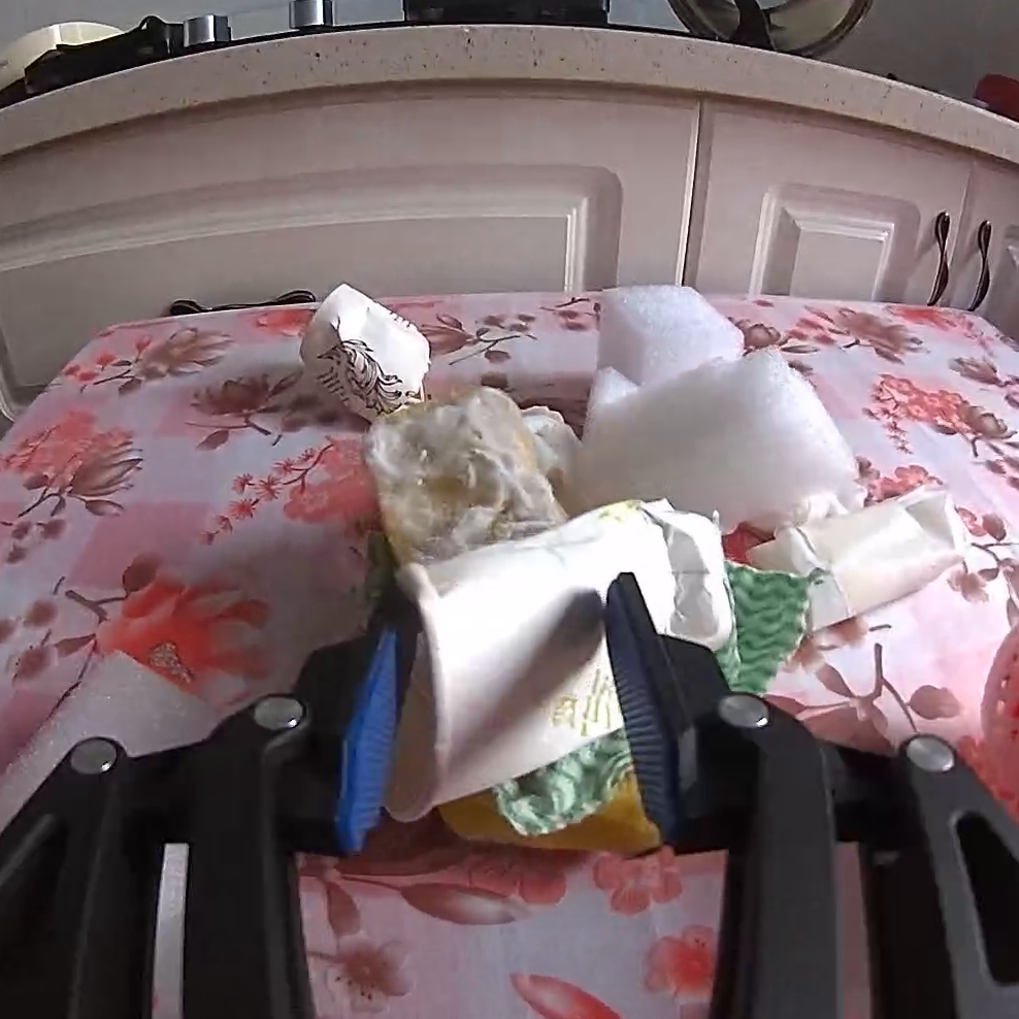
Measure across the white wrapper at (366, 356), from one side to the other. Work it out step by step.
True size ≈ 5.3 cm
Opposite edges: (340, 401), (393, 313)
Size in pixels = √((393 − 340)² + (401 − 313)²) = 103 px
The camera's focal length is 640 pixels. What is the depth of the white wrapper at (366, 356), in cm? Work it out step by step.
Distance = focal length × true size ÷ size in pixels = 640 × 5.3 ÷ 103 = 32.9 cm
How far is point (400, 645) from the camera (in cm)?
10.6
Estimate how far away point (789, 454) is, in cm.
19.6
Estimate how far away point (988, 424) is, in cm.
33.4
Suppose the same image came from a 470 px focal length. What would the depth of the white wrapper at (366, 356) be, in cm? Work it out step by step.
Distance = focal length × true size ÷ size in pixels = 470 × 5.3 ÷ 103 = 24.2 cm
